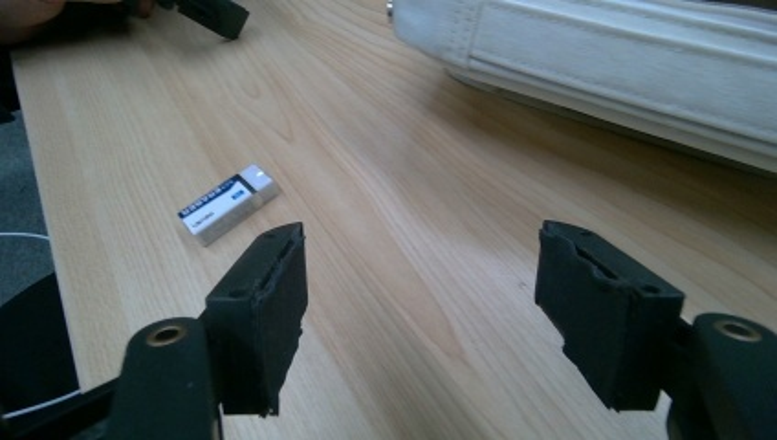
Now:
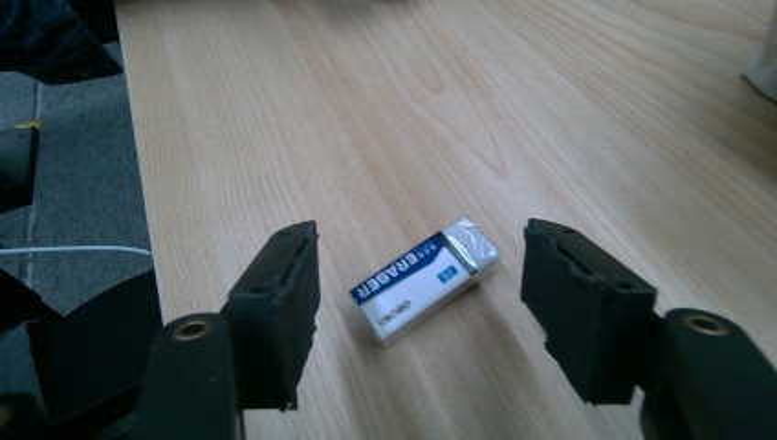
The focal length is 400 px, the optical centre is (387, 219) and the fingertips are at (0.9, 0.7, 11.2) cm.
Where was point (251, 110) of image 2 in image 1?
[123, 123]
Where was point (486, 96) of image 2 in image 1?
[287, 96]
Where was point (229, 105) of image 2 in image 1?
[107, 122]
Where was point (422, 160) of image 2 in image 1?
[240, 140]
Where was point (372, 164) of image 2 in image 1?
[207, 146]
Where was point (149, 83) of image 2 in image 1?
[41, 113]
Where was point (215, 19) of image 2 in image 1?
[95, 64]
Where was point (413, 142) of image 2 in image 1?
[235, 129]
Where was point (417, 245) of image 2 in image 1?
[223, 182]
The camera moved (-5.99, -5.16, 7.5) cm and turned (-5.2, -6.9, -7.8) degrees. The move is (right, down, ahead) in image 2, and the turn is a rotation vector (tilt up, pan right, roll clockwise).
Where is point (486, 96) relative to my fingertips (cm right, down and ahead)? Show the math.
Same point in image 1: (287, 96)
Lens distortion: small
Without the rotation = (287, 96) rotated by (5.2, 6.9, 7.8) degrees = (354, 49)
Shift in x = 354 - 486 = -132 px
Pixels from centre = 354 - 387 = -33 px
Depth = (focal length * move right - pixels from centre * move ahead) / shift = (400 * (-5.99) - (-33) * 7.5) / (-132) = (-2396 - (-247.5)) / (-132) = -2148.5 / (-132) = 16.3 cm
Right of the camera = (x - centre x) * depth / focal length = (486 - 387) * 16.3 / 400 = 4.0 cm
Down from the camera = (y - centre y) * depth / focal length = (96 - 219) * 16.3 / 400 = -5.0 cm
Offset = (right, down, depth) - fingertips = (4.0, -5.0, 16.3) - (0.9, 0.7, 11.2) = (3.1, -5.7, 5.1) cm
Would closing now pinch that exact spot? no
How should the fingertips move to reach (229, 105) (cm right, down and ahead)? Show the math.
Same point in image 1: (107, 122)
Lens distortion: small
Without the rotation = (107, 122) rotated by (5.2, 6.9, 7.8) degrees = (184, 58)
Shift in y = 58 - 105 = -47 px
Pixels from centre = 58 - 219 = -161 px
Depth = (focal length * move down - pixels from centre * move ahead) / shift = (400 * (-5.16) - (-161) * 7.5) / (-47) = (-2064 - (-1207.5)) / (-47) = -856.5 / (-47) = 18.2 cm
Right of the camera = (x - centre x) * depth / focal length = (229 - 387) * 18.2 / 400 = -7.2 cm
Down from the camera = (y - centre y) * depth / focal length = (105 - 219) * 18.2 / 400 = -5.2 cm
Offset = (right, down, depth) - fingertips = (-7.2, -5.2, 18.2) - (0.9, 0.7, 11.2) = (-8.1, -5.9, 7.0) cm
Would closing now pinch that exact spot? no
